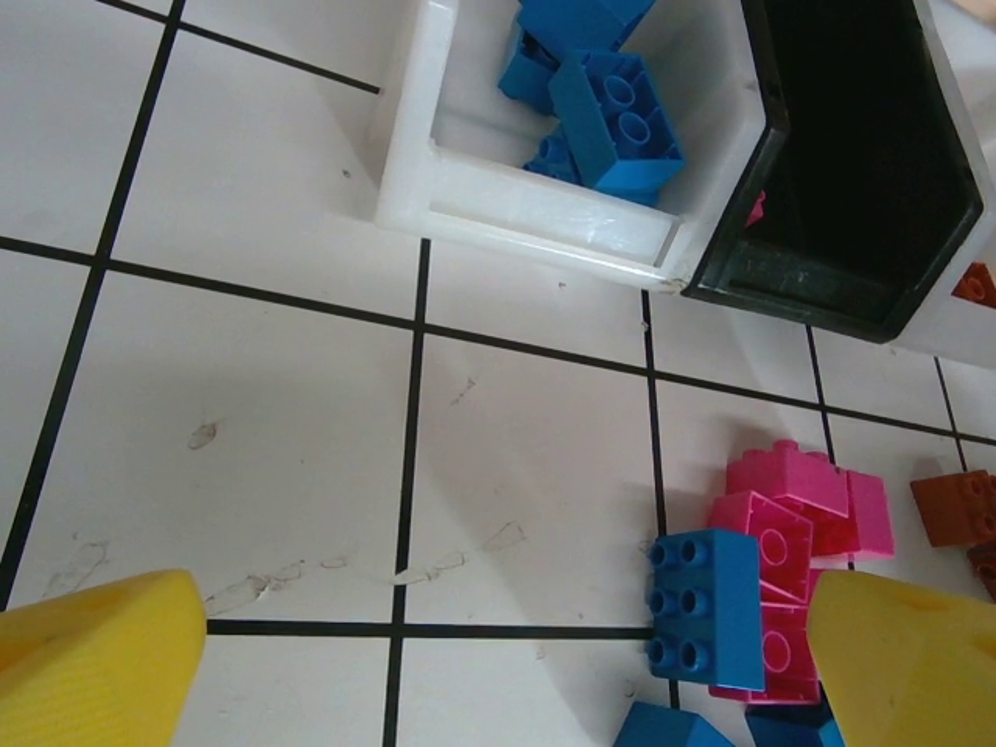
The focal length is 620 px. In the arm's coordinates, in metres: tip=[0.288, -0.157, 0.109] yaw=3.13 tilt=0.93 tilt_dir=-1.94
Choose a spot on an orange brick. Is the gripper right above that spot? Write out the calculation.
Orange brick: pixel (956, 505)
Spot straight below the gripper: (352, 614)
Error right in the picture ≈ 0.269 m
Error up in the picture ≈ 0.050 m
Picture right, in the arm's axes = (cos(yaw), sin(yaw)) = (cos(3.13), sin(3.13)) = (-1.000, 0.012)
Picture up, in the arm's axes = (-sin(yaw), cos(yaw)) = (-0.012, -1.000)
Move = error right × picture right + error up × picture up = 0.269 × (-1.000, 0.012) + 0.050 × (-0.012, -1.000) = (-0.270, -0.047) m
New position = tip + move = (0.288, -0.157) + (-0.270, -0.047) = (0.018, -0.204) m
Distance to move = √((-0.270)² + (-0.047)²) = 0.274 m
Lined up (within 0.02 m)? 0.274 ≥ 0.02, so no
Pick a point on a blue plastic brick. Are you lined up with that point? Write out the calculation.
Blue plastic brick: pixel (704, 599)
Spot straight below the gripper: (352, 614)
Error right in the picture ≈ 0.106 m
Error up in the picture ≈ 0.005 m
Picture right, in the arm's axes = (cos(yaw), sin(yaw)) = (cos(3.13), sin(3.13)) = (-1.000, 0.012)
Picture up, in the arm's axes = (-sin(yaw), cos(yaw)) = (-0.012, -1.000)
Move = error right × picture right + error up × picture up = 0.106 × (-1.000, 0.012) + 0.005 × (-0.012, -1.000) = (-0.106, -0.004) m
New position = tip + move = (0.288, -0.157) + (-0.106, -0.004) = (0.182, -0.161) m
Distance to move = √((-0.106)² + (-0.004)²) = 0.106 m
Lined up (within 0.02 m)? 0.106 ≥ 0.02, so no
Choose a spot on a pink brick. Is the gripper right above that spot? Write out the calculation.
Pink brick: pixel (783, 473)
Spot straight below the gripper: (352, 614)
Error right in the picture ≈ 0.146 m
Error up in the picture ≈ 0.051 m
Picture right, in the arm's axes = (cos(yaw), sin(yaw)) = (cos(3.13), sin(3.13)) = (-1.000, 0.012)
Picture up, in the arm's axes = (-sin(yaw), cos(yaw)) = (-0.012, -1.000)
Move = error right × picture right + error up × picture up = 0.146 × (-1.000, 0.012) + 0.051 × (-0.012, -1.000) = (-0.147, -0.049) m
New position = tip + move = (0.288, -0.157) + (-0.147, -0.049) = (0.141, -0.206) m
Distance to move = √((-0.147)² + (-0.049)²) = 0.155 m
Lined up (within 0.02 m)? 0.155 ≥ 0.02, so no
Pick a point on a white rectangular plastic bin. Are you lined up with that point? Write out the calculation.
White rectangular plastic bin: pixel (509, 206)
Spot straight below the gripper: (352, 614)
Error right in the picture ≈ 0.031 m
Error up in the picture ≈ 0.126 m
Picture right, in the arm's axes = (cos(yaw), sin(yaw)) = (cos(3.13), sin(3.13)) = (-1.000, 0.012)
Picture up, in the arm's axes = (-sin(yaw), cos(yaw)) = (-0.012, -1.000)
Move = error right × picture right + error up × picture up = 0.031 × (-1.000, 0.012) + 0.126 × (-0.012, -1.000) = (-0.033, -0.126) m
New position = tip + move = (0.288, -0.157) + (-0.033, -0.126) = (0.255, -0.283) m
Distance to move = √((-0.033)² + (-0.126)²) = 0.130 m
Lined up (within 0.02 m)? 0.130 ≥ 0.02, so no
